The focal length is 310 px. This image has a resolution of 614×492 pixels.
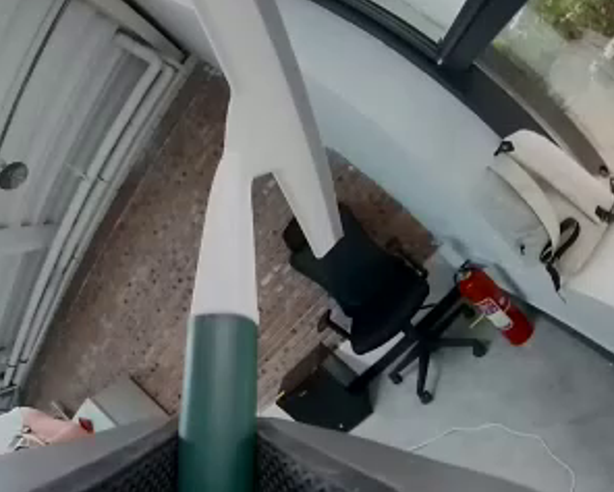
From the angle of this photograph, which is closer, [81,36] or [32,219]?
[81,36]

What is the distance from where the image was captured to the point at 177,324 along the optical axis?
2.42 meters

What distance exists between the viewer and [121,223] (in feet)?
7.66

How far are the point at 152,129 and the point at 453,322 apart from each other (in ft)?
8.17

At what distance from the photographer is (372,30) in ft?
3.24

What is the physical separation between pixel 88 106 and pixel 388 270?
2.37 m

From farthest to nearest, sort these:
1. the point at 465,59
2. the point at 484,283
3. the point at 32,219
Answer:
the point at 32,219
the point at 484,283
the point at 465,59

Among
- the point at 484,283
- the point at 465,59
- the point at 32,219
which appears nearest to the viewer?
the point at 465,59

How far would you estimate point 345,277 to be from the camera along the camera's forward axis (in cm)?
188.1

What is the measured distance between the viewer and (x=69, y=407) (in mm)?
2617

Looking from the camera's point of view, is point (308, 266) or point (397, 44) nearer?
point (397, 44)

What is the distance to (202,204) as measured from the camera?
2293 millimetres

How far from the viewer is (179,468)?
80 mm

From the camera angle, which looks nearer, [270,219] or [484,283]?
[484,283]

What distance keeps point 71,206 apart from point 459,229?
8.107ft

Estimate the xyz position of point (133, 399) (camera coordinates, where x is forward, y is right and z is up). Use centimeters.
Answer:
(235.9, -153.4, -142.4)

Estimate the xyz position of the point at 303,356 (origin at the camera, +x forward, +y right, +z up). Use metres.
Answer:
(2.306, -0.003, -0.827)

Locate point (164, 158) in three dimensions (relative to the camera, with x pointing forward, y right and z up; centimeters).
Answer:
(226.0, -109.1, 71.2)

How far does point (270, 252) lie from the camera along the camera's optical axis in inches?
88.98

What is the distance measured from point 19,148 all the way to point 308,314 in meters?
2.36

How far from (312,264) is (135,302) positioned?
5.310 ft

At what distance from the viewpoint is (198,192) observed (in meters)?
2.28

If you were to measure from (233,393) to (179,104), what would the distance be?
2578 millimetres
